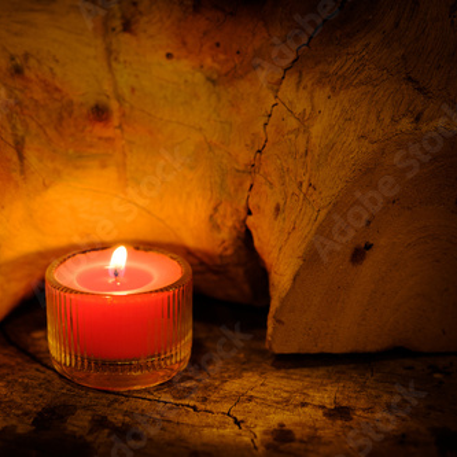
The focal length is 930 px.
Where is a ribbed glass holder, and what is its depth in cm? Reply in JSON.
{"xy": [120, 330], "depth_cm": 37.8}
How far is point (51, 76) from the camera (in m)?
0.395
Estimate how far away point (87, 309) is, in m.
0.379
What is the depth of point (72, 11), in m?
0.379
